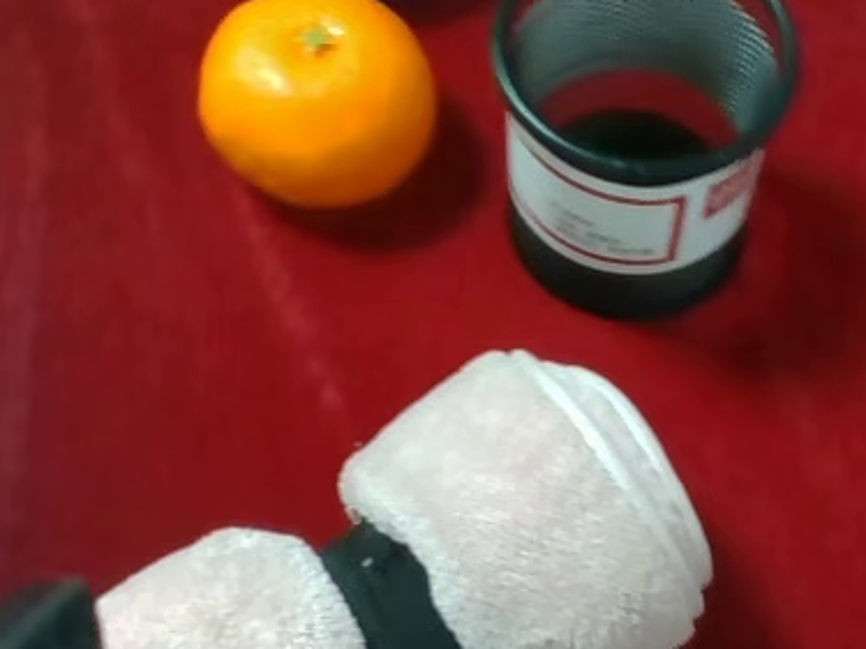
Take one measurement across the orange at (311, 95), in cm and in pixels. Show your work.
Physical size ≈ 7.4 cm
Endpoints: (199, 95), (435, 95)
Size in the image = 435 - 199 = 236 px
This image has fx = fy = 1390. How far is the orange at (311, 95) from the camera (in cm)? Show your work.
Distance from the camera = focal length × physical size / size in the image = 1390 × 7.4 / 236 = 43.6 cm
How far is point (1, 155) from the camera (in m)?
0.477
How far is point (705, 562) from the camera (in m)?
0.372
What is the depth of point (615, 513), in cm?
35.1
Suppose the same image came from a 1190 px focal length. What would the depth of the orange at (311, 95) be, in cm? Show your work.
Distance from the camera = focal length × physical size / size in the image = 1190 × 7.4 / 236 = 37.3 cm
